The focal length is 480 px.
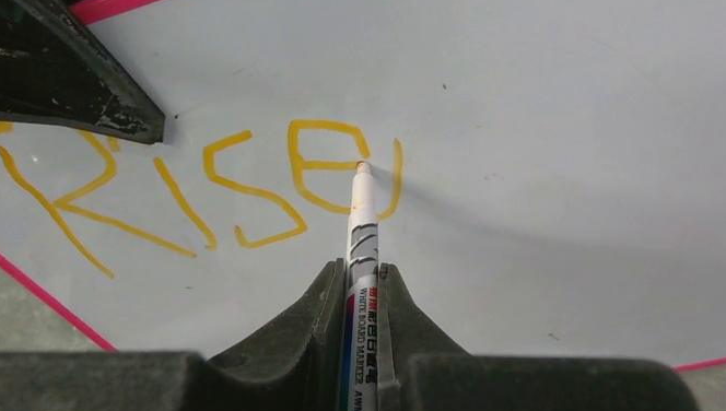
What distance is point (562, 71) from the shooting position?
0.509 feet

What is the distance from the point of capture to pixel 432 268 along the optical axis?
217 millimetres

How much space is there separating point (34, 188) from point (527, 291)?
0.218m

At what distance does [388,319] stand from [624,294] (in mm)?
188

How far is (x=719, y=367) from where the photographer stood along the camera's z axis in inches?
12.04

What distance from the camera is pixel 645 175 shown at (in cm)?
18.3

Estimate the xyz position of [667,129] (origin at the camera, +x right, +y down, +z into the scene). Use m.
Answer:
(0.112, -0.028, 0.169)

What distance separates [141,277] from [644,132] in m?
0.219

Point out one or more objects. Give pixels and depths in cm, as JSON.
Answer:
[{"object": "white whiteboard marker", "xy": [363, 315], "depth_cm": 9.8}]

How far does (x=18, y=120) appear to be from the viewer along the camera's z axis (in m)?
0.155

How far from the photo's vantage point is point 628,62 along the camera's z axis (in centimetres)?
15.3

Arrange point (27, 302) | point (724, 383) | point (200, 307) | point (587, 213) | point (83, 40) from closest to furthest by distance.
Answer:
point (83, 40) < point (587, 213) < point (200, 307) < point (724, 383) < point (27, 302)

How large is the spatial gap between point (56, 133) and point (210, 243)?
0.070 metres

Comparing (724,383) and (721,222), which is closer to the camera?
(721,222)

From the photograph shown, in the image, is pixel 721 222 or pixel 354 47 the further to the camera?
pixel 721 222

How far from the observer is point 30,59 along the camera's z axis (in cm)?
14.4

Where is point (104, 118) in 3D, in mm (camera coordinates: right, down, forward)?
(-85, -29, 159)

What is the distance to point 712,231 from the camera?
0.204 m
